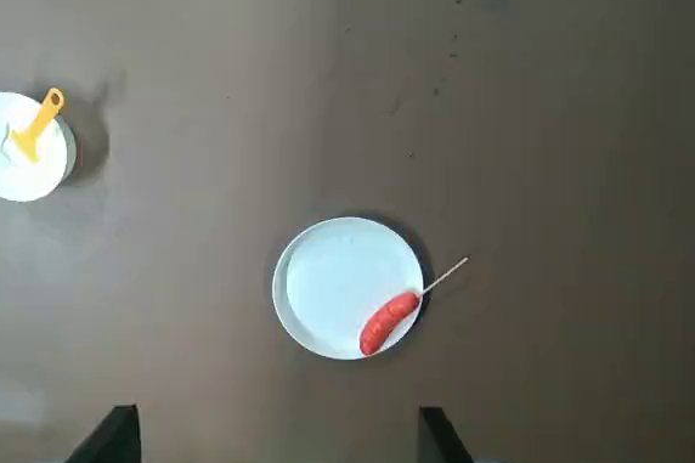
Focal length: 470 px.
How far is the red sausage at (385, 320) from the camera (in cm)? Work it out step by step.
Real span ≈ 9.4 cm
Edges: (361, 348), (412, 291)
Span in the image = √((412 − 361)² + (348 − 291)²) = 76 px
Distance from the camera = focal length × real span ÷ span in the image = 470 × 9.4 ÷ 76 = 58.1 cm
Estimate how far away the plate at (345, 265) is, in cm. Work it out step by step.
Real span ≈ 18.1 cm
Edges: (296, 339), (387, 227)
Span in the image = √((387 − 296)² + (339 − 227)²) = 144 px
Distance from the camera = focal length × real span ÷ span in the image = 470 × 18.1 ÷ 144 = 59.1 cm
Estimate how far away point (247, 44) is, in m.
0.53
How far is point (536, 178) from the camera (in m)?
0.55
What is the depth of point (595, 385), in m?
0.61
